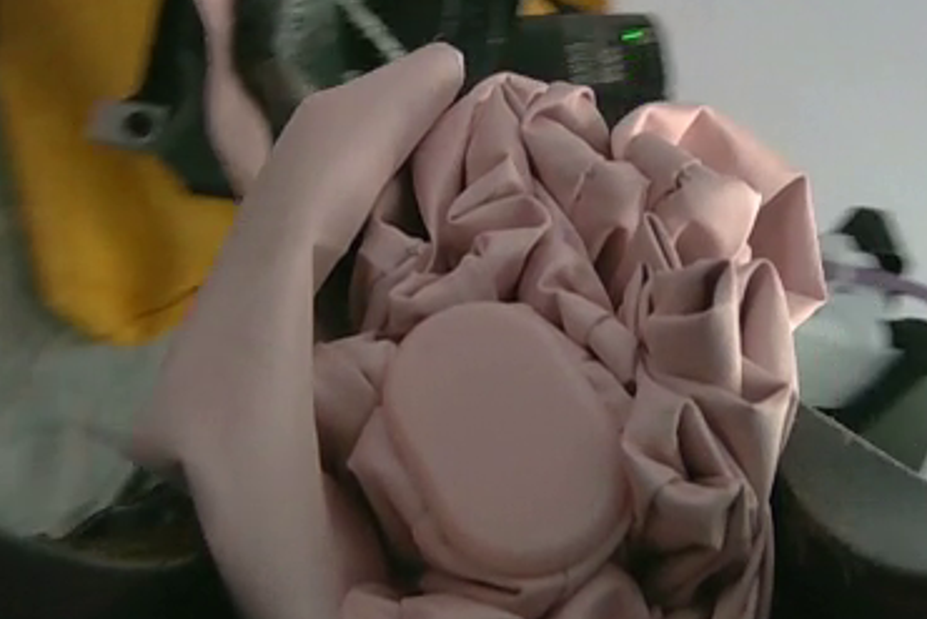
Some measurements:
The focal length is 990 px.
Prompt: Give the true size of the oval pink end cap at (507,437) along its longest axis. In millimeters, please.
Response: About 25mm

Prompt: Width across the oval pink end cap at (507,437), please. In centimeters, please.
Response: About 1.7cm

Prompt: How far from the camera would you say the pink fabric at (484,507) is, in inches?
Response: About 3.2in

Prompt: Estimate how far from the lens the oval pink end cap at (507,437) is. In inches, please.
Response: About 3.3in

